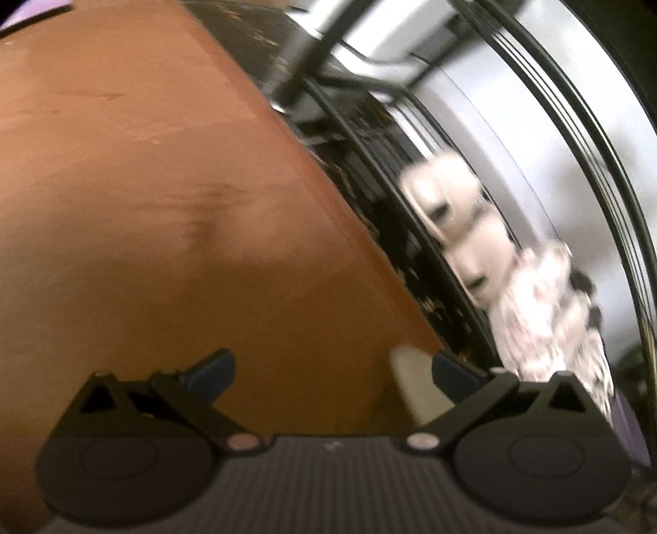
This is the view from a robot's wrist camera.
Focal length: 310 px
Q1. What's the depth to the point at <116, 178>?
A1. 18.7 cm or so.

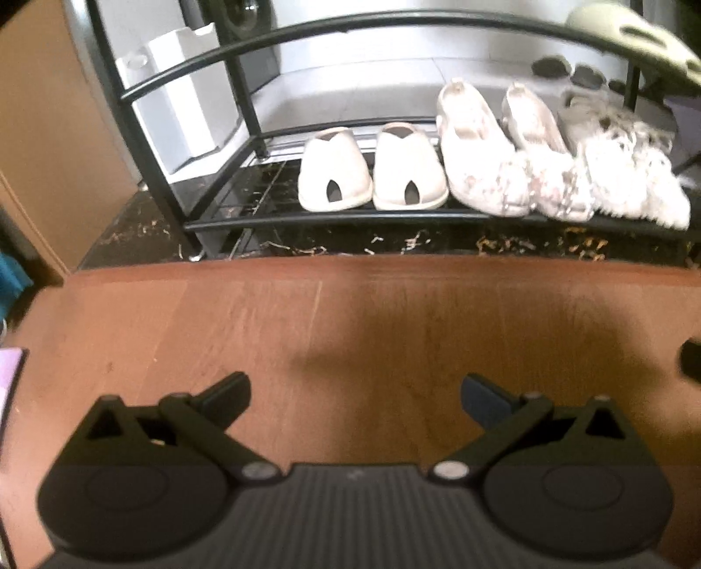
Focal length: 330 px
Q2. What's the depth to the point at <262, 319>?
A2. 33.8 cm or so.

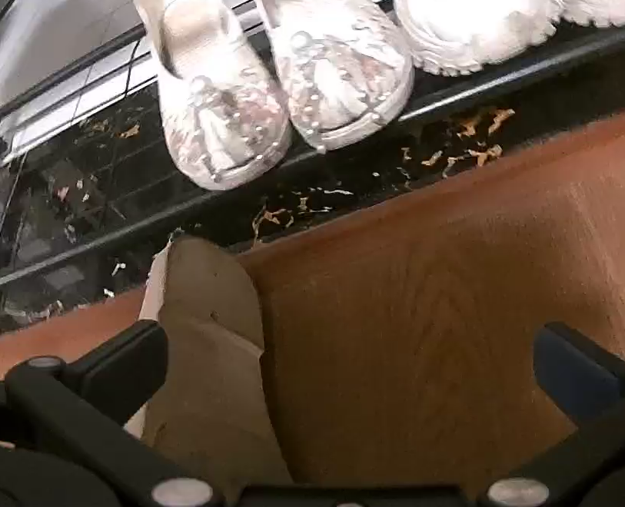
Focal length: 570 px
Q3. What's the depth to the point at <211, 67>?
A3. 33.5 cm or so.

